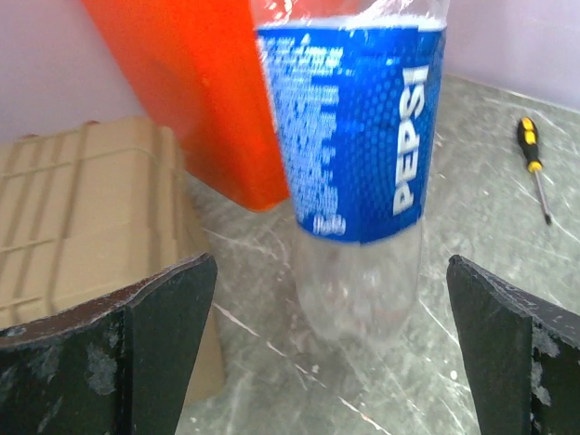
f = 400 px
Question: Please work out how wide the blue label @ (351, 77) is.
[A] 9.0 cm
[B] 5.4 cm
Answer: [B]

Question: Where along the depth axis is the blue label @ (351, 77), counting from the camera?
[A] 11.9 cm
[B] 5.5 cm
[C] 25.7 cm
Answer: [A]

